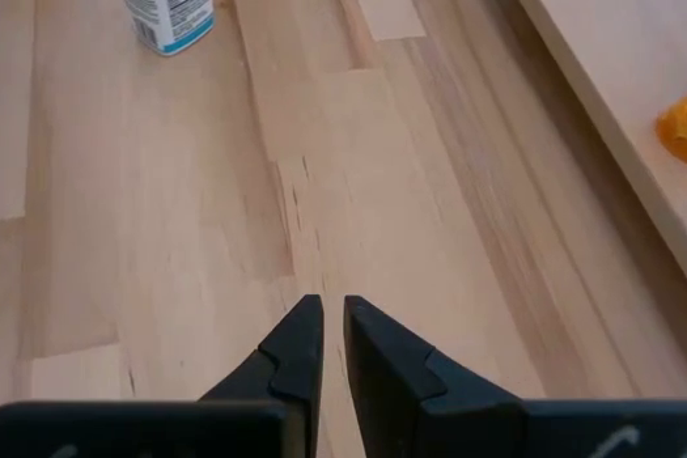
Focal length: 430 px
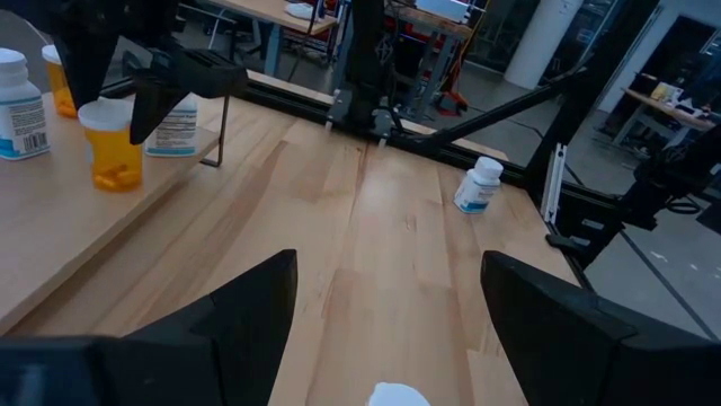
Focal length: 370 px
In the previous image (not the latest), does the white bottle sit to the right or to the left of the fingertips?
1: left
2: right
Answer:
1: left
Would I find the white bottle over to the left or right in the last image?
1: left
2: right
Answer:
1: left
